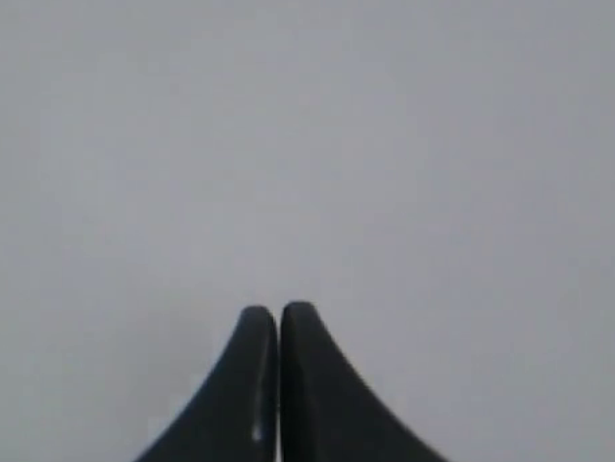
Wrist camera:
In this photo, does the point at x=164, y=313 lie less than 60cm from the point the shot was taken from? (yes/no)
yes
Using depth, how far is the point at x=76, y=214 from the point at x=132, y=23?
11.7cm
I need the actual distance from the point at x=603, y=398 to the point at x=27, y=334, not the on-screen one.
33.4cm
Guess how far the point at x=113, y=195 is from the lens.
37.6cm
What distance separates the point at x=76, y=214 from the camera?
37.3cm
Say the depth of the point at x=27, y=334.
36.9cm
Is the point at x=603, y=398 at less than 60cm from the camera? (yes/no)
yes
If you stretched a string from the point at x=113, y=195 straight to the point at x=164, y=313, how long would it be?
7.3cm
